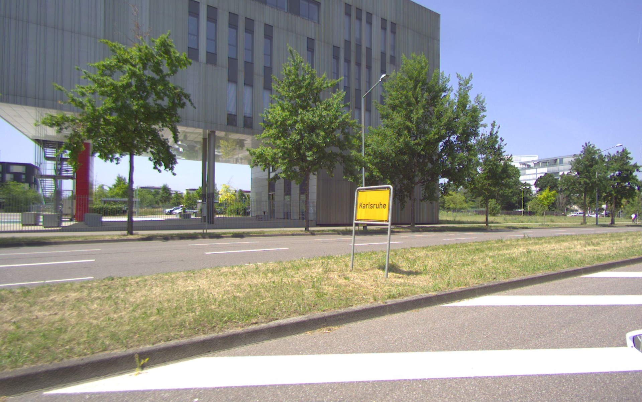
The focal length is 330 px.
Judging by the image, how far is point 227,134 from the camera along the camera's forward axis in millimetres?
27235

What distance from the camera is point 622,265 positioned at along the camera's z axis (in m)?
8.60

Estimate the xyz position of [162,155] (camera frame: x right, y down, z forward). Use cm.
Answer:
(-823, -233, 1681)

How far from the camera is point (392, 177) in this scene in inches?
1171

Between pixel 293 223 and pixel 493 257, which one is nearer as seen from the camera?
pixel 493 257

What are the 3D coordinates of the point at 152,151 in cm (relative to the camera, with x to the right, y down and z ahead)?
(-863, -252, 1659)

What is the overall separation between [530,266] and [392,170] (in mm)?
18099

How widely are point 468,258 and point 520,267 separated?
138 centimetres

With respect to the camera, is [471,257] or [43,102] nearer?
[471,257]

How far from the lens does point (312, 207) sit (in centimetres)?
3005

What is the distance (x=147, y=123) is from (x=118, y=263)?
13035mm

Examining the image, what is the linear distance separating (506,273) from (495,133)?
1146 inches

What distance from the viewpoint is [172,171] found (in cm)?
1771

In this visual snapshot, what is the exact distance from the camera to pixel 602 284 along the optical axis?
254 inches

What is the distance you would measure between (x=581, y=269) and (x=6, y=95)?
27746 millimetres

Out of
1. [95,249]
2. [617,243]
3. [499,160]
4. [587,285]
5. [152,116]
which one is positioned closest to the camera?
[587,285]

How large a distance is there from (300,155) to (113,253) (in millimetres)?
13779

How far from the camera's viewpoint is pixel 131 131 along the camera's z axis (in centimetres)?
1637

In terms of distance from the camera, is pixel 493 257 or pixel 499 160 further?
pixel 499 160

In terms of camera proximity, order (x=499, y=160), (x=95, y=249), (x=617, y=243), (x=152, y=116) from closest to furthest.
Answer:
(x=95, y=249) → (x=617, y=243) → (x=152, y=116) → (x=499, y=160)

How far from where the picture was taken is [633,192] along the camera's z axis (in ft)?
174

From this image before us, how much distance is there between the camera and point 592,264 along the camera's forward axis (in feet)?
26.7

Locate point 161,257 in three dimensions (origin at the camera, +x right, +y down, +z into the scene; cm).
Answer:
(-463, 149, 941)
